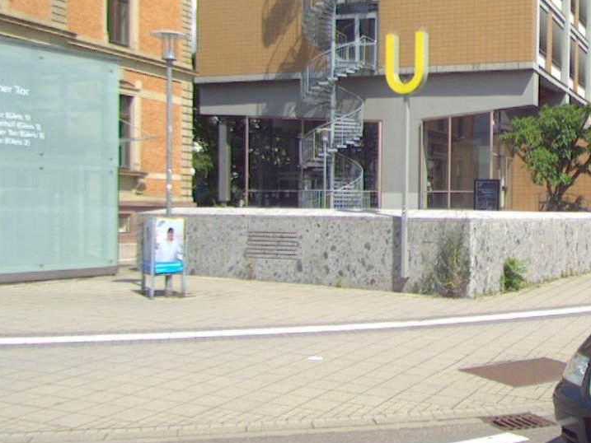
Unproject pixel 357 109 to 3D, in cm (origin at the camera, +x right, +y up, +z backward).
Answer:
(302, 519, -3950)

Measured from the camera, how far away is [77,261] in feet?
55.7

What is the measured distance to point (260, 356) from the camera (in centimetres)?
892

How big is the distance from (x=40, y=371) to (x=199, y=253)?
29.8 feet

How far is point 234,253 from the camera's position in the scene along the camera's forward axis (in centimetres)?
1684

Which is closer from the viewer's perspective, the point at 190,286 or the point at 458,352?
the point at 458,352

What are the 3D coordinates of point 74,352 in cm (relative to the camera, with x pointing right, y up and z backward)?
(-224, -133, -927)

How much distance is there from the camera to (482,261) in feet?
45.8

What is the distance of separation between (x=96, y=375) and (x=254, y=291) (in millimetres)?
6204

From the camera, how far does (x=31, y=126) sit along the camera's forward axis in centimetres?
1622

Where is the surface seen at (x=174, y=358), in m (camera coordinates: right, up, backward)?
(-1.19, -1.37, -8.90)

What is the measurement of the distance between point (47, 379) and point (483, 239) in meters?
8.02

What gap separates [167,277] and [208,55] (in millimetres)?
28250

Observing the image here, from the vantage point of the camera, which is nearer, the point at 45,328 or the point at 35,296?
the point at 45,328

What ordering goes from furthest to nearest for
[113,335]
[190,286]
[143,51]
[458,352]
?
[143,51], [190,286], [113,335], [458,352]

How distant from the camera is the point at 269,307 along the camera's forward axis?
40.6 ft

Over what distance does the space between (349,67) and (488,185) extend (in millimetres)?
8386

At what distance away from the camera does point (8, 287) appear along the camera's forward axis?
49.5ft

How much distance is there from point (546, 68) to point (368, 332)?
29.9 meters

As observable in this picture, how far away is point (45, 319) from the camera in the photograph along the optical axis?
11.5 meters

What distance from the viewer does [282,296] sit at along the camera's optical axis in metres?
13.7

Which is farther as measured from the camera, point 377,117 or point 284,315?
point 377,117

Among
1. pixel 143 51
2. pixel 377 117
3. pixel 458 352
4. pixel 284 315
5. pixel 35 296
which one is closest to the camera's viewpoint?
pixel 458 352
